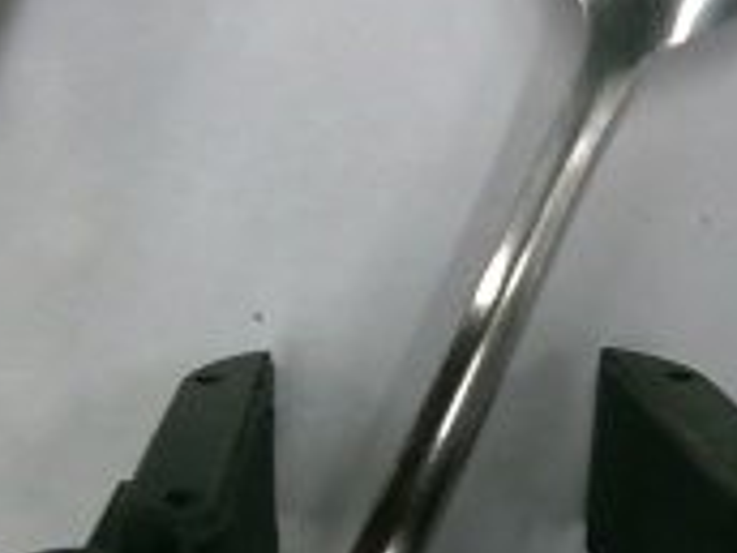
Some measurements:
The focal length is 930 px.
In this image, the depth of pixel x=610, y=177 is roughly 108 millimeters.
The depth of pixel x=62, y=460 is 112 millimeters.
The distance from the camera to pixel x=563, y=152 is 108 millimeters.
